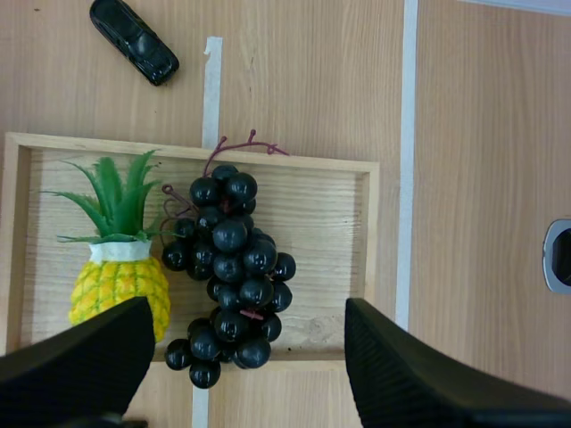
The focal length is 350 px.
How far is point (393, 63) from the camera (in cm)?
29.1
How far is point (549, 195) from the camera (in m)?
0.313
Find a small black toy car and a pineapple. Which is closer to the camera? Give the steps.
Small black toy car: pixel (113, 18), depth ≈ 23.9 cm
Pineapple: pixel (121, 271), depth ≈ 20.5 cm
Comparison: 20.5 < 23.9
Closer: pineapple
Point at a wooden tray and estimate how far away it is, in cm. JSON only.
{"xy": [318, 204], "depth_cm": 27.4}
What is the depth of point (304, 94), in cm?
28.1
